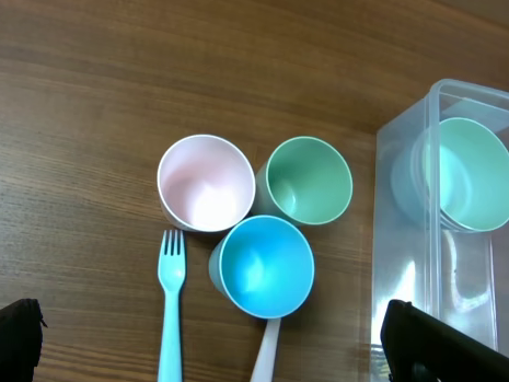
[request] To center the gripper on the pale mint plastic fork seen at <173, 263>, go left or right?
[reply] left
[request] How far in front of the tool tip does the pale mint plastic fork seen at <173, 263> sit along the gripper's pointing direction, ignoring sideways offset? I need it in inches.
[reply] 7.6 inches
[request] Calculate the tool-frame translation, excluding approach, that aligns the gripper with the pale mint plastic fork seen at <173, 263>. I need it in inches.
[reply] 1.5 inches left / 5.2 inches down
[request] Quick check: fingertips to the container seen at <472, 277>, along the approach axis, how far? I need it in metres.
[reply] 0.251 metres
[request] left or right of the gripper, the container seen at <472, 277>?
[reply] right
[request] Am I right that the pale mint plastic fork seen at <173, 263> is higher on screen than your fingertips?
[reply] yes
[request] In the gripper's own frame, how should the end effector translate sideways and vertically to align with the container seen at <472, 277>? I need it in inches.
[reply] 11.7 inches right / 7.7 inches down
